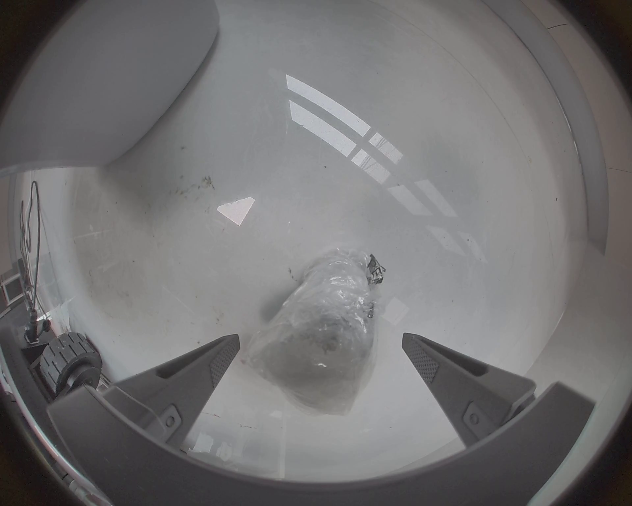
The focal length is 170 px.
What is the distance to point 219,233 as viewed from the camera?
11.4cm
